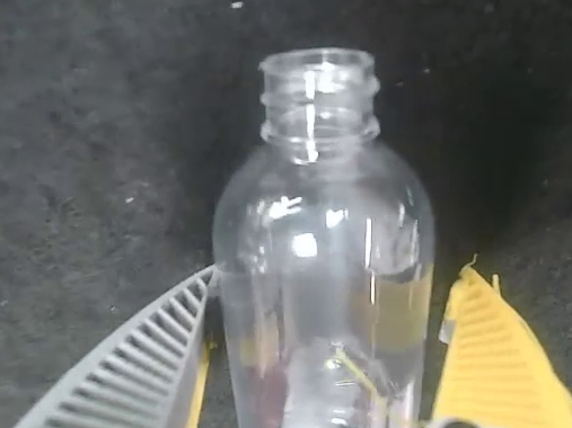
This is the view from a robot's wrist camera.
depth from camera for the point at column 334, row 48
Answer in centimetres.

10 centimetres

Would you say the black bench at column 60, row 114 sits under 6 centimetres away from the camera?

no

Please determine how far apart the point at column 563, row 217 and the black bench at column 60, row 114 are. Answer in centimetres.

12 centimetres

